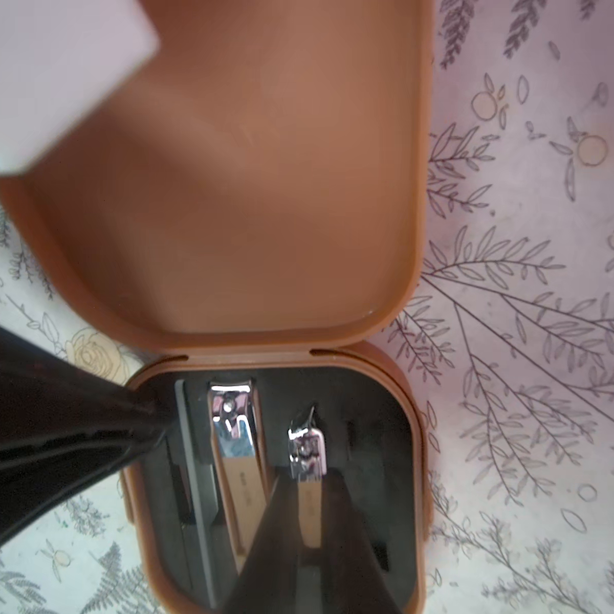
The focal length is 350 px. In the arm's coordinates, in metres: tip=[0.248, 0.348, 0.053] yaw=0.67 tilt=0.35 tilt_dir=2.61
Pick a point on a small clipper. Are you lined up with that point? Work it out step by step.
Small clipper: at (307, 444)
Going straight down, the gripper lands at: (318, 450)
Error right in the image ~ -0.004 m
Error up in the image ~ 0.002 m
Image right, in the arm's axes = (cos(yaw), sin(yaw)) = (cos(0.67), sin(0.67)) = (0.784, 0.621)
Image up, in the arm's axes = (-sin(yaw), cos(yaw)) = (-0.621, 0.784)
Move = error right * image right + error up * image up = -0.004 * (0.784, 0.621) + 0.002 * (-0.621, 0.784) = (-0.004, -0.001) m
New position = tip + move = (0.248, 0.348) + (-0.004, -0.001) = (0.244, 0.347) m
Length of the move = sqrt((-0.004)**2 + (-0.001)**2) = 0.004 m
Lined up (within 0.02 m)? 0.004 < 0.02, so yes
